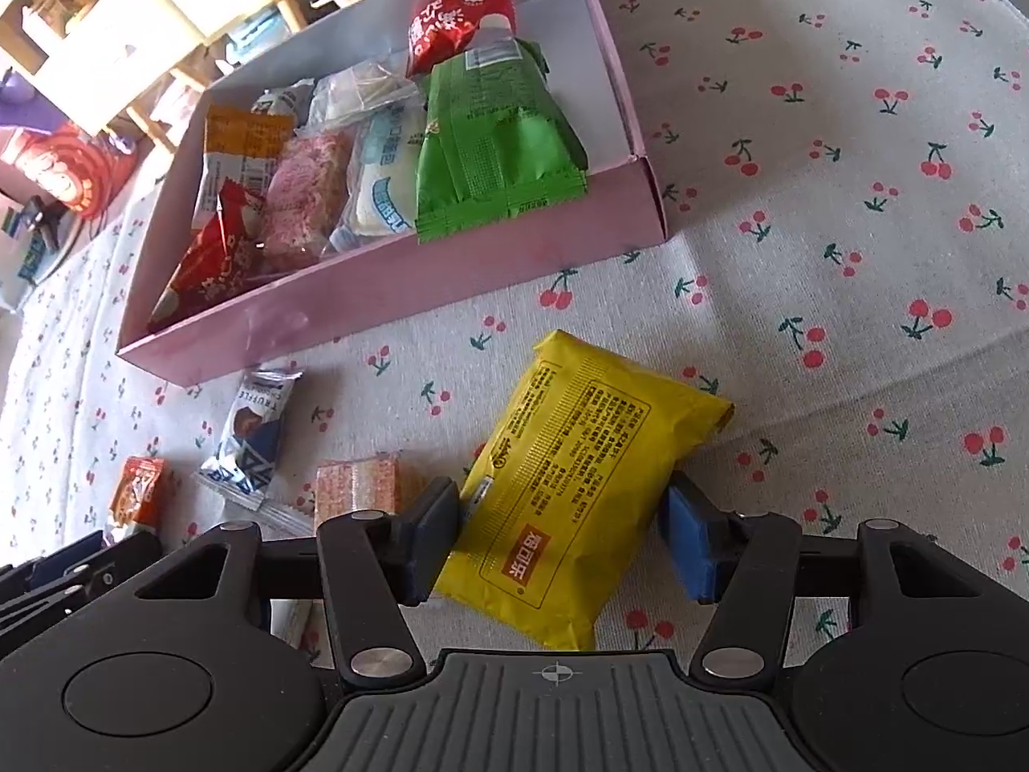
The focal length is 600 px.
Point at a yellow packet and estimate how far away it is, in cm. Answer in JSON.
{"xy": [573, 488], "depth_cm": 12.8}
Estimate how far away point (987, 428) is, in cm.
14.2
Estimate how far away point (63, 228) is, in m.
1.23
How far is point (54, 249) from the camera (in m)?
1.22
